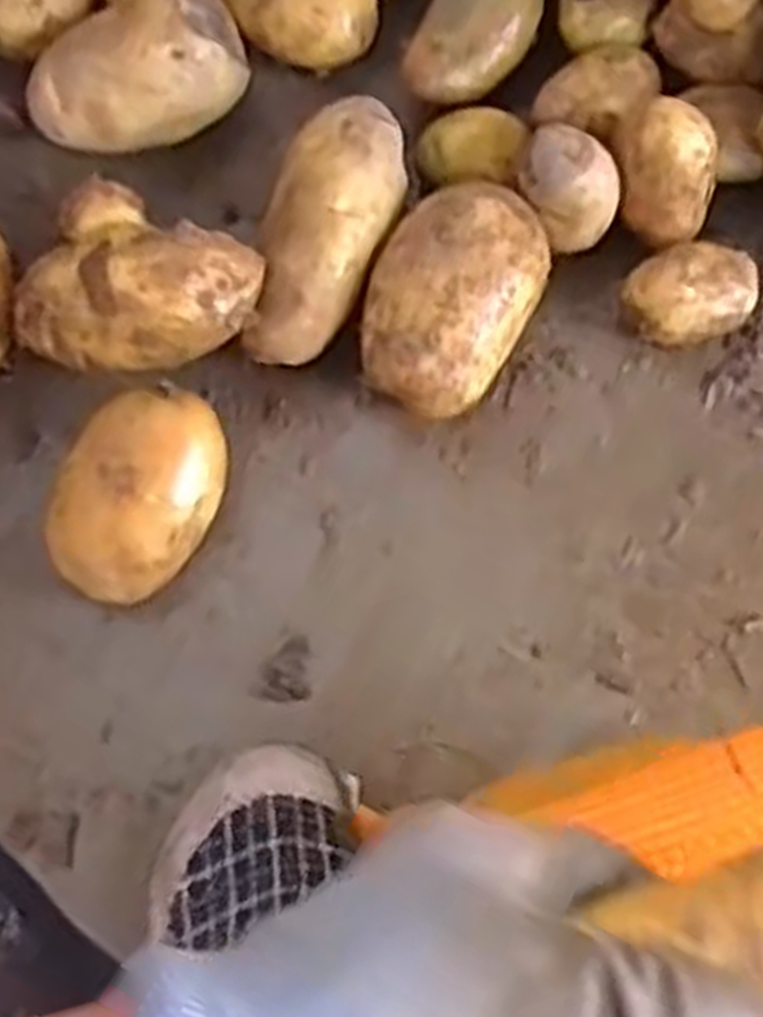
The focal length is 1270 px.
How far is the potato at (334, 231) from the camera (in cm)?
67.9
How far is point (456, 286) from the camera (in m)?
0.627
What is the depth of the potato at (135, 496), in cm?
63.3
